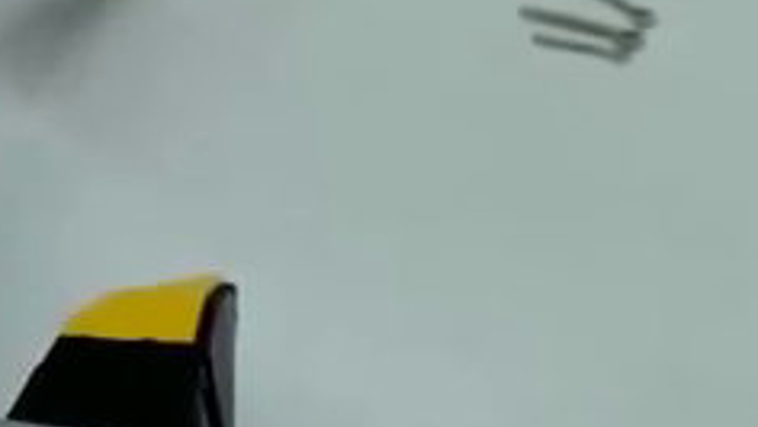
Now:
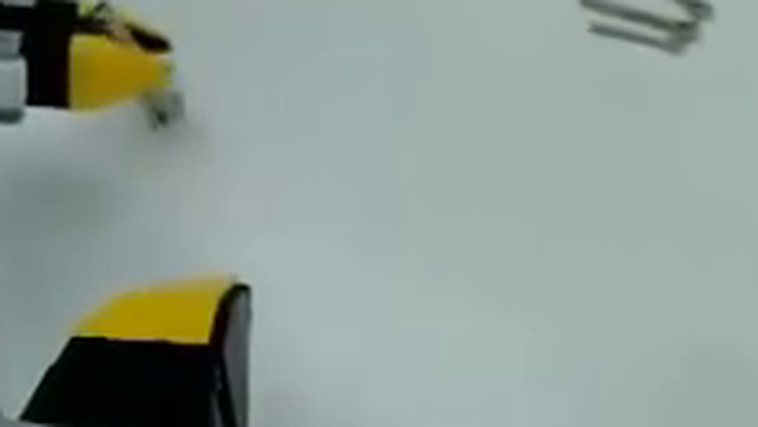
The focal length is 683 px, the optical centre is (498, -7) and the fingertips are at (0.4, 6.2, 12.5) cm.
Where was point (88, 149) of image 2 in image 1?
[27, 171]
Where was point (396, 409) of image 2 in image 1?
[375, 422]
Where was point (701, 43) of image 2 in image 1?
[647, 51]
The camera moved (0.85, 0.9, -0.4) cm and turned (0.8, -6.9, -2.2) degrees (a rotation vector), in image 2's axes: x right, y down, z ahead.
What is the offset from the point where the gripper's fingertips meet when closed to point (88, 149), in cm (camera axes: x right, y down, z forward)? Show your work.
Match in image 1: (27, 171)
Lens distortion: too large to triangulate
Depth by eye ~ 28.3 cm
Right of the camera ~ -20.0 cm
Down from the camera ~ 7.6 cm
From the fingertips = (right, down, depth) - fingertips = (-20.0, 7.6, 28.3) - (0.4, 6.2, 12.5) = (-20.4, 1.4, 15.8) cm
Would closing now pinch that exact spot? no
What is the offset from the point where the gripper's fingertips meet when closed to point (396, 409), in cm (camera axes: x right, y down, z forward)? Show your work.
Match in image 1: (375, 422)
Lens distortion: too large to triangulate
Depth by eye ~ 15.6 cm
Right of the camera ~ -2.7 cm
Down from the camera ~ 11.1 cm
From the fingertips = (right, down, depth) - fingertips = (-2.7, 11.1, 15.6) - (0.4, 6.2, 12.5) = (-3.1, 4.9, 3.1) cm
Would closing now pinch that exact spot? no
